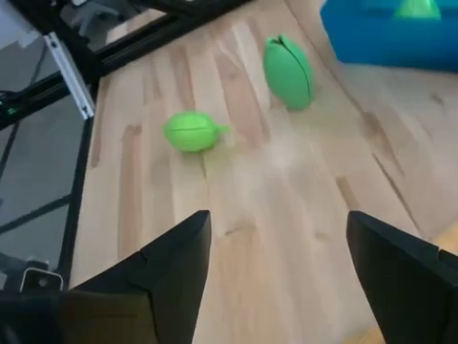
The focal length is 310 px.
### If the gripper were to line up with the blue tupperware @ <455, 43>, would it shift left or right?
Right

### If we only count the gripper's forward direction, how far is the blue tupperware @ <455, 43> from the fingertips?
219 millimetres

